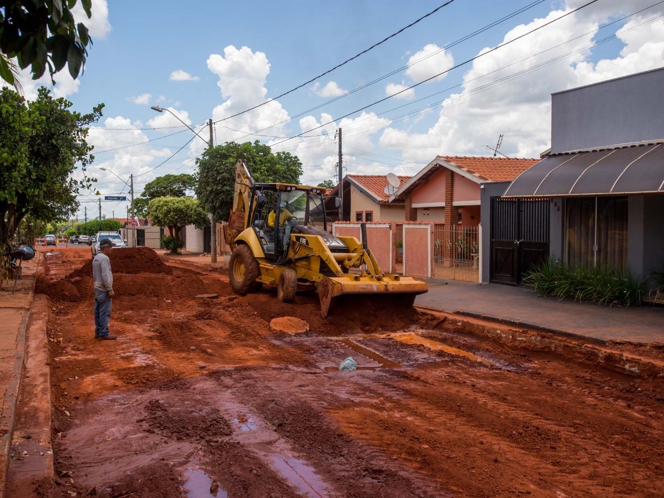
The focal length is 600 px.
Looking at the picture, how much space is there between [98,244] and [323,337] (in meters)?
4.22

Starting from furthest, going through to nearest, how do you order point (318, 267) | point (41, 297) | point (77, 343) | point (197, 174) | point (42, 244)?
point (42, 244) > point (197, 174) > point (41, 297) > point (318, 267) > point (77, 343)

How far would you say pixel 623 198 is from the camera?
13.6 metres

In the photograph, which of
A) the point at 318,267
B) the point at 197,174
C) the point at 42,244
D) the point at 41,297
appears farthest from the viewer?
the point at 42,244

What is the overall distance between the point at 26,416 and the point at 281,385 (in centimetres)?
278

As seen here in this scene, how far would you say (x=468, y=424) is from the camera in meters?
5.86

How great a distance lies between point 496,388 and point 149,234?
53.5 metres

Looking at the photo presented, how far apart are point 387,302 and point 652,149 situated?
6.36 metres

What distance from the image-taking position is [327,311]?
37.0 ft

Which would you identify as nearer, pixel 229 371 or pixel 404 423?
pixel 404 423

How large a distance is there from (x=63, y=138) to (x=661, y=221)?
47.4 ft

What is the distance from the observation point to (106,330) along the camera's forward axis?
33.7 feet

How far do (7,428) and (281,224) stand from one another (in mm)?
9383

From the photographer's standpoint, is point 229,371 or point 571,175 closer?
point 229,371

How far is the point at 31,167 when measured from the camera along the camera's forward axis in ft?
48.9

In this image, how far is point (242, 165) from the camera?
16265 millimetres

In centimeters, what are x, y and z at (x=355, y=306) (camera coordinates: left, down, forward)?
(-46, 110, 1154)

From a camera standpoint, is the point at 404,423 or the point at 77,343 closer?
the point at 404,423

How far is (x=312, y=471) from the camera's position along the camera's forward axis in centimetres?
471

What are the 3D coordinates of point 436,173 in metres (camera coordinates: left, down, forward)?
(-4.60, -3.33, 26.57)

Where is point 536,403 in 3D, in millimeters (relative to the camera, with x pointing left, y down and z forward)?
(-2238, 1694, 6611)

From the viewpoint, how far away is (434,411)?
6.24 metres

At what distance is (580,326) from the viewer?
10570 millimetres
